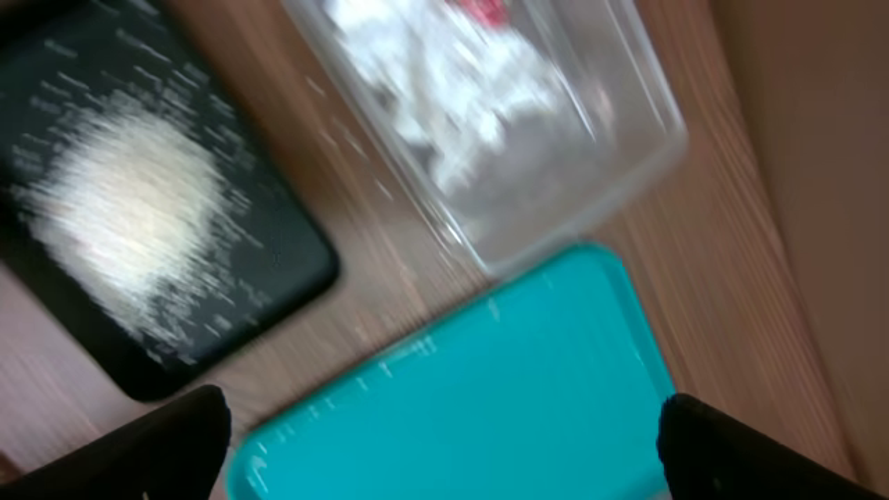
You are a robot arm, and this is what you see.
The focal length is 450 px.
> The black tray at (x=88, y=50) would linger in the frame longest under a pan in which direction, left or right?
left
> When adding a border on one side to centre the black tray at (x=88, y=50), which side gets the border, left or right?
left
